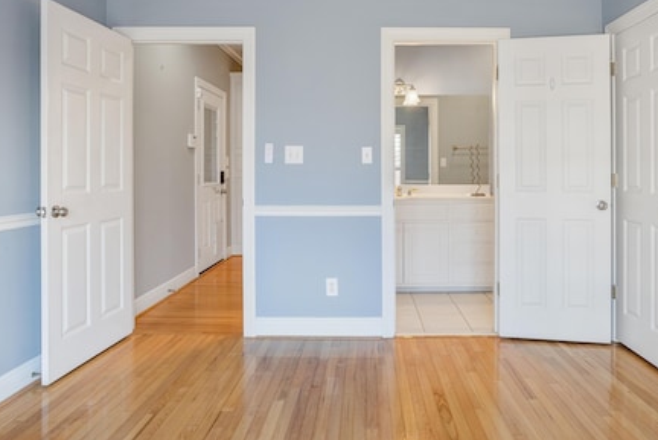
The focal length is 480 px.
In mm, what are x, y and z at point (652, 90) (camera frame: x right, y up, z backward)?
(1801, 720, -2484)

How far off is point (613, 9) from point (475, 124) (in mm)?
1980

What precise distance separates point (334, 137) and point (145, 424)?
6.25ft

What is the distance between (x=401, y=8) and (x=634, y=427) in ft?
8.78

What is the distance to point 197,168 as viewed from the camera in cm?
525

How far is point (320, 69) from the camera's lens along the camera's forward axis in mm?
3162

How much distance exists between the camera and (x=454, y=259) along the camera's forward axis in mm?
4331

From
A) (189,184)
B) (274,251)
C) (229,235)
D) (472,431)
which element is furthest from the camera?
(229,235)

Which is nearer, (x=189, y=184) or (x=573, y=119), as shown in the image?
(x=573, y=119)

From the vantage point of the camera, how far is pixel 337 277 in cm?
326

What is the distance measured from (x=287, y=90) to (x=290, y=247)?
41.0 inches

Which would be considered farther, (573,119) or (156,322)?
(156,322)

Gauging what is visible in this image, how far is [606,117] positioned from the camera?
283cm

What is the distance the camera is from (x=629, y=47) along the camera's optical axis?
2.69m

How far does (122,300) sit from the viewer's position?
3.31m

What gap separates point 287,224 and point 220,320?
992mm

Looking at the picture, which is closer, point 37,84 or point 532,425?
point 532,425

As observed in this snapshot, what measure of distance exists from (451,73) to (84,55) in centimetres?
335

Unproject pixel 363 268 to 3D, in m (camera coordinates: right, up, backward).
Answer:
(0.24, -0.32, -3.24)

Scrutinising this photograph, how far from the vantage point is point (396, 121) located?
16.1 feet

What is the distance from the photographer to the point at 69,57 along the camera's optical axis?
2696 millimetres

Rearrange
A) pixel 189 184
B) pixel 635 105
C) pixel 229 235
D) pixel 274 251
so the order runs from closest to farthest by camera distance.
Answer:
pixel 635 105 < pixel 274 251 < pixel 189 184 < pixel 229 235

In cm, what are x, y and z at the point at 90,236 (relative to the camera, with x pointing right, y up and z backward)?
(-136, -9, -294)
